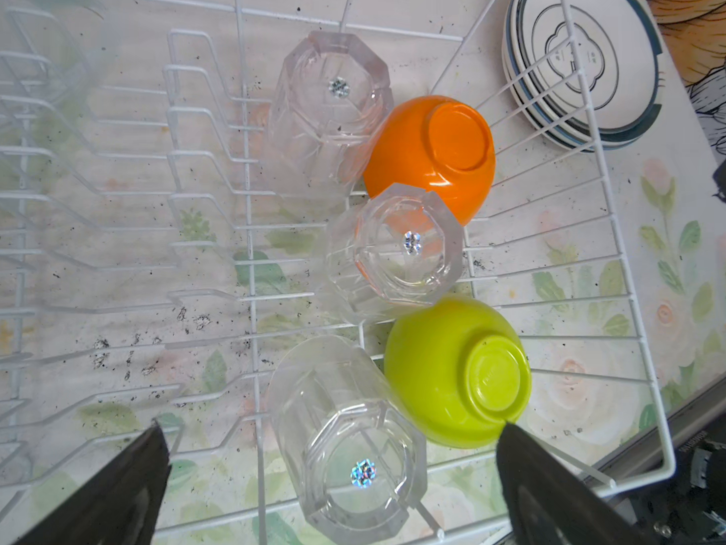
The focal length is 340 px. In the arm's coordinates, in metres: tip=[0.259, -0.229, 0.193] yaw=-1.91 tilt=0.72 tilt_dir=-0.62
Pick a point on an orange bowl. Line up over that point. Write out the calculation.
Orange bowl: pixel (434, 151)
Where the gripper would land: (277, 378)
Offset right in the picture ≈ 0.100 m
Offset up in the picture ≈ 0.150 m
Picture right, in the arm's axes = (cos(yaw), sin(yaw)) = (cos(-1.91), sin(-1.91)) = (-0.333, -0.943)
Picture up, in the arm's axes = (-sin(yaw), cos(yaw)) = (0.943, -0.333)
Move = offset right × picture right + offset up × picture up = 0.100 × (-0.333, -0.943) + 0.150 × (0.943, -0.333) = (0.108, -0.144) m
New position = tip + move = (0.259, -0.229) + (0.108, -0.144) = (0.367, -0.373) m
Length of the move = √(0.108² + (-0.144)²) = 0.180 m
Lined up to begin with (within 0.02 m)? 0.180 ≥ 0.02, so no
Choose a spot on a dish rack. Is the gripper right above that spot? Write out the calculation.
Dish rack: pixel (85, 300)
Where the gripper would land: (277, 378)
Offset right in the picture ≈ -0.139 m
Offset up in the picture ≈ 0.055 m
Picture right, in the arm's axes = (cos(yaw), sin(yaw)) = (cos(-1.91), sin(-1.91)) = (-0.333, -0.943)
Picture up, in the arm's axes = (-sin(yaw), cos(yaw)) = (0.943, -0.333)
Move = offset right × picture right + offset up × picture up = -0.139 × (-0.333, -0.943) + 0.055 × (0.943, -0.333) = (0.098, 0.113) m
New position = tip + move = (0.259, -0.229) + (0.098, 0.113) = (0.357, -0.116) m
Length of the move = √(0.098² + 0.113²) = 0.150 m
Lined up (within 0.02 m)? 0.150 ≥ 0.02, so no
